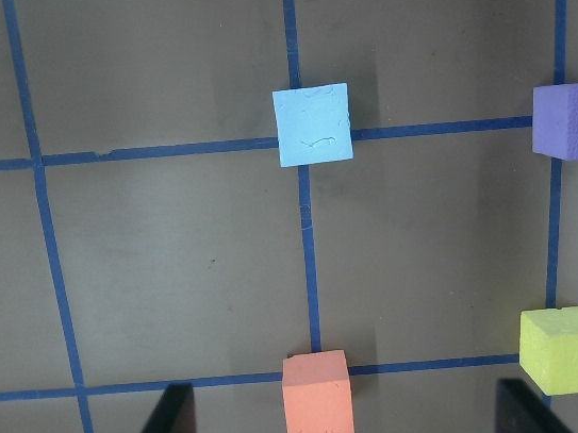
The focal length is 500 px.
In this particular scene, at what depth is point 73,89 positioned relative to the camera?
45.0cm

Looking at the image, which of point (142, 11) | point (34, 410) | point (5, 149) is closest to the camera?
point (142, 11)

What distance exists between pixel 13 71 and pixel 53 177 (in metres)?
0.10

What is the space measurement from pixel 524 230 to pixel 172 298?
348 mm

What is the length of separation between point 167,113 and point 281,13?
0.442ft

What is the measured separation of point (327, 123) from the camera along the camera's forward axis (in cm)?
39.4

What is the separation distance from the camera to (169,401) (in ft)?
0.44

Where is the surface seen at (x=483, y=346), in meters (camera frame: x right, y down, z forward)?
(0.198, 0.132, 0.498)

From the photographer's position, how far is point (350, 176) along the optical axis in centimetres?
46.2

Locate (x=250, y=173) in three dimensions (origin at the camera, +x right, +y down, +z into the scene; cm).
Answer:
(-3.6, -4.0, 46.4)

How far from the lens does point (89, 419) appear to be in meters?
0.53

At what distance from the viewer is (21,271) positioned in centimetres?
49.0

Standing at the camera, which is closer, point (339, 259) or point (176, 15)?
point (176, 15)

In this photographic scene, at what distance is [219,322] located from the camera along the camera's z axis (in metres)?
0.50

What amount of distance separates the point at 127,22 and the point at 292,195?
0.21 meters

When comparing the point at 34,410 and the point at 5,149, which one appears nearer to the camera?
the point at 5,149

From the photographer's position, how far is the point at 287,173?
1.519 feet

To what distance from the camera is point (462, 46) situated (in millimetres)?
434

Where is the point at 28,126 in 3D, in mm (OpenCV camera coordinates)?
(-238, -83, 459)

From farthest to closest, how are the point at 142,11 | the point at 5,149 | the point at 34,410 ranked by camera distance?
1. the point at 34,410
2. the point at 5,149
3. the point at 142,11

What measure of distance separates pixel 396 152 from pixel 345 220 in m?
0.08

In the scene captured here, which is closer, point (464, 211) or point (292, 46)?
point (292, 46)

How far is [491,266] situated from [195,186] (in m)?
0.30
